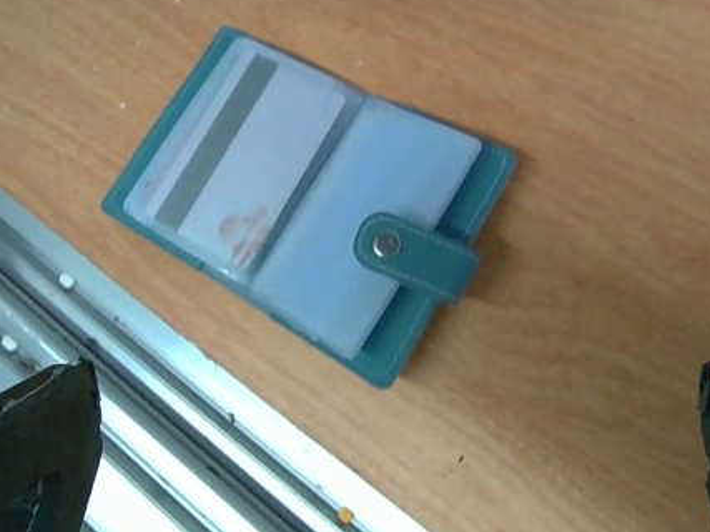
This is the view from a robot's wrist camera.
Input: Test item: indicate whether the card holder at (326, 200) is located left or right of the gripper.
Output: Left.
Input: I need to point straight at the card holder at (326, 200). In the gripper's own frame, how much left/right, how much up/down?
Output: Left: 3.0 centimetres, down: 5.5 centimetres.
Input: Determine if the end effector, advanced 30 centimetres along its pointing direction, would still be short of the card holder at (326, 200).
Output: Nope.
